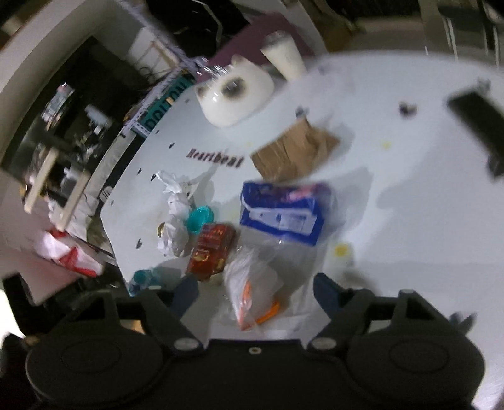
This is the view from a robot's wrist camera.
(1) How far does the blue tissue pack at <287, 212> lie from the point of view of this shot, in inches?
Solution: Depth: 9.4 in.
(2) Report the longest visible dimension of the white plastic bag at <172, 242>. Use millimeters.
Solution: I'd guess 64 mm.
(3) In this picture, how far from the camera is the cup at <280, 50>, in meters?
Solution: 0.381 m, roughly.
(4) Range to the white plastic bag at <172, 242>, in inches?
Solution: 13.8 in, roughly.
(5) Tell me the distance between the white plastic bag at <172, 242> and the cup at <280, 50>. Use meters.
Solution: I get 0.415 m.
